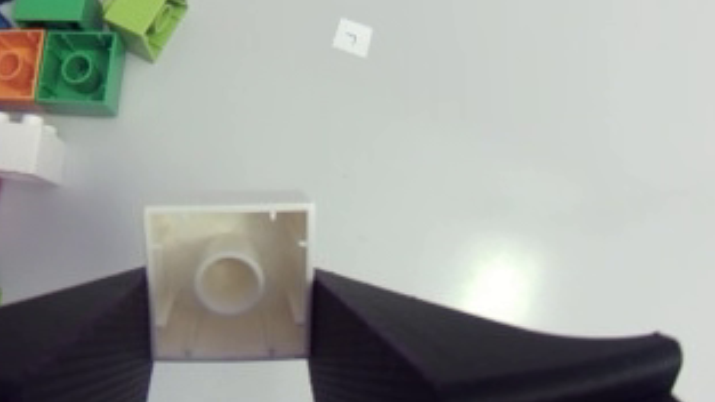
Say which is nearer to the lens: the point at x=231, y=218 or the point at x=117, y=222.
the point at x=231, y=218
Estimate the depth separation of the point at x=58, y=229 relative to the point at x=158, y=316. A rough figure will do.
0.10 meters
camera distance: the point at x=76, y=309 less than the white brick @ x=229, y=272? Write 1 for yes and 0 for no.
1
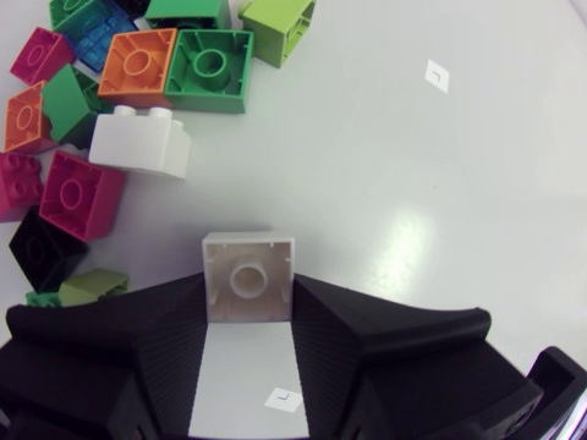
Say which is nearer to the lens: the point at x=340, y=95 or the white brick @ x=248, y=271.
the white brick @ x=248, y=271
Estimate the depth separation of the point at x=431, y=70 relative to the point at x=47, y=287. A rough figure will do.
0.04 meters
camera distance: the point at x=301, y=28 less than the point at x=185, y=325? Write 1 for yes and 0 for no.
0
